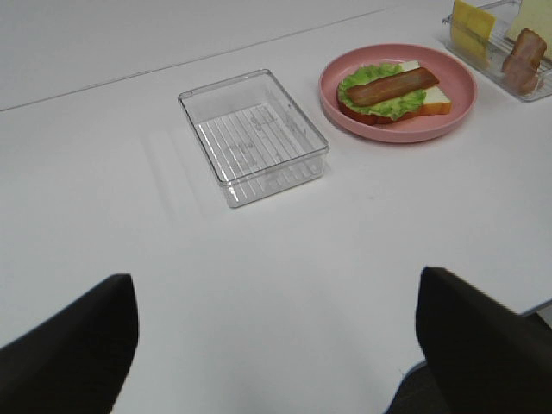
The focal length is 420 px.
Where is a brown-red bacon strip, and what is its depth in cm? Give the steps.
Pixel: (392, 86)
Edges: (350, 99), (434, 75)
Apparent span = sqrt((434 - 350)^2 + (99 - 75)^2) = 87 px
True span ≈ 12.5 cm
Distance from the camera = focal length * true span / apparent span = 420 * 12.5 / 87 = 60.3 cm
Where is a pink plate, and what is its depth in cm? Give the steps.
Pixel: (457, 82)
Edges: (320, 93), (476, 93)
Apparent span = 476 - 320 = 156 px
True span ≈ 20.4 cm
Distance from the camera = focal length * true span / apparent span = 420 * 20.4 / 156 = 54.9 cm
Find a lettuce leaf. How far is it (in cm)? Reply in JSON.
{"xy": [393, 108], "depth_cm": 55.6}
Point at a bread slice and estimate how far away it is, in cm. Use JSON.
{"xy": [437, 103], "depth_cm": 56.3}
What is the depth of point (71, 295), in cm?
42.7
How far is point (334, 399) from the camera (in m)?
0.345
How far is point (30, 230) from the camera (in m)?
0.487
